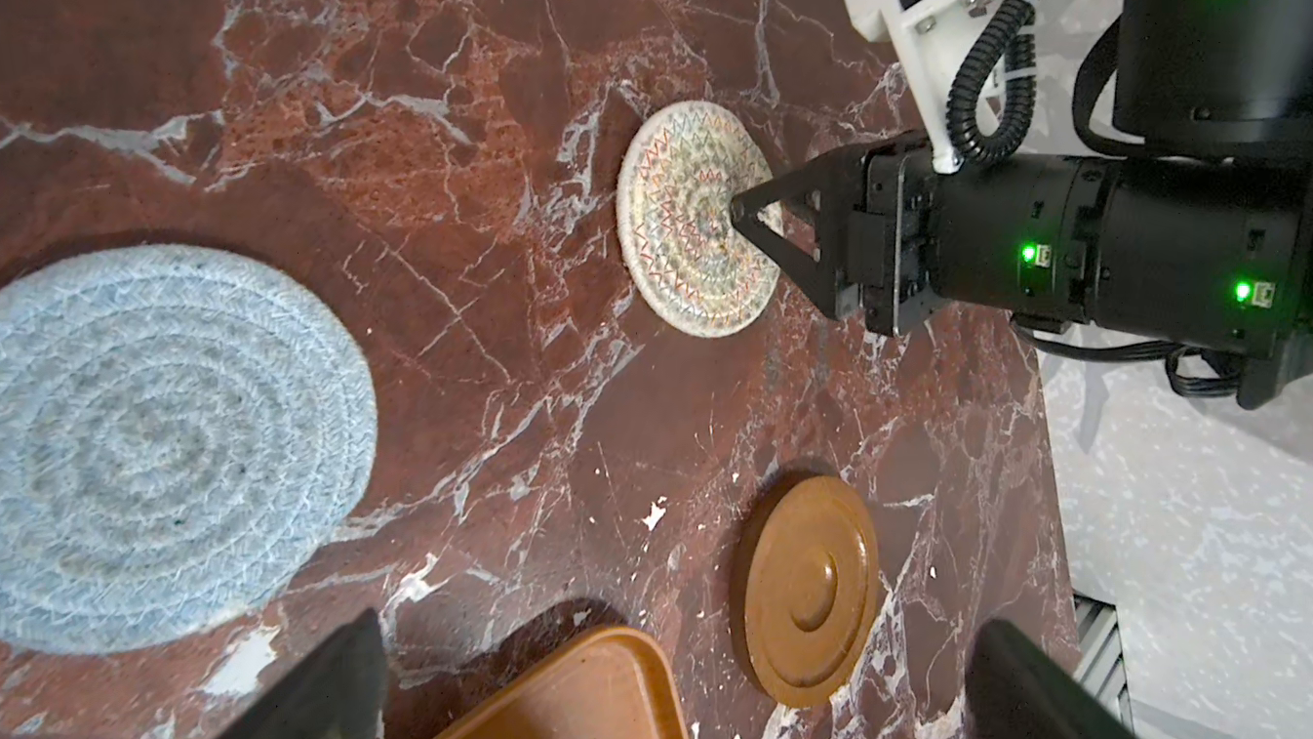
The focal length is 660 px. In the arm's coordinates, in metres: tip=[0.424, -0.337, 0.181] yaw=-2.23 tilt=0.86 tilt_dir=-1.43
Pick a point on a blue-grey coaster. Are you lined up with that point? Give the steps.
Blue-grey coaster: pixel (128, 445)
Where the gripper would land if lowered vertically: (362, 493)
Error right in the image ≈ -0.062 m
Error up in the image ≈ 0.019 m
Image right, in the arm's axes = (cos(yaw), sin(yaw)) = (cos(-2.23), sin(-2.23)) = (-0.612, -0.790)
Image up, in the arm's axes = (-sin(yaw), cos(yaw)) = (0.790, -0.612)
Move = error right × image right + error up × image up = -0.062 × (-0.612, -0.790) + 0.019 × (0.790, -0.612) = (0.053, 0.037) m
New position = tip + move = (0.424, -0.337) + (0.053, 0.037) = (0.477, -0.300) m
Distance to move = √(0.053² + 0.037²) = 0.065 m
Lined up (within 0.02 m)? 0.065 ≥ 0.02, so no
